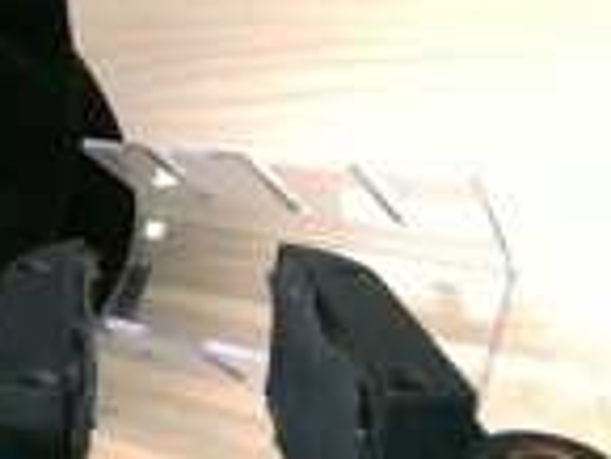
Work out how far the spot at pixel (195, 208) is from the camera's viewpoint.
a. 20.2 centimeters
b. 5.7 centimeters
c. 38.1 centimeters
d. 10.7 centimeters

c. 38.1 centimeters

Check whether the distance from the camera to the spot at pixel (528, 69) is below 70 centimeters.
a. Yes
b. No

a. Yes

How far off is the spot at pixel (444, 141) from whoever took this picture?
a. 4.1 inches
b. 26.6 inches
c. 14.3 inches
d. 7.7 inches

c. 14.3 inches

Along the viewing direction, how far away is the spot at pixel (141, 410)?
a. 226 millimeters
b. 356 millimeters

b. 356 millimeters

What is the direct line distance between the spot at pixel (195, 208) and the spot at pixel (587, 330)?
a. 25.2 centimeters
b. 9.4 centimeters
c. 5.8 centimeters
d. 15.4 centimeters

d. 15.4 centimeters

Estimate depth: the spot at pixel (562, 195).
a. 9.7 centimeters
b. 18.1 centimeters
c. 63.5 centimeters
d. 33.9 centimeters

d. 33.9 centimeters

